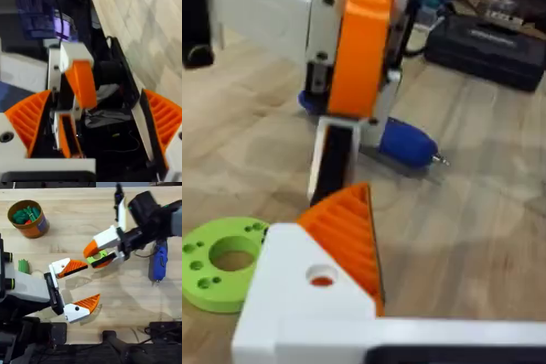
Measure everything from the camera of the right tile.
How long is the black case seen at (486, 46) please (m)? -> 0.209
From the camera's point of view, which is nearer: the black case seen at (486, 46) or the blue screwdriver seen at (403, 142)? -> blue screwdriver
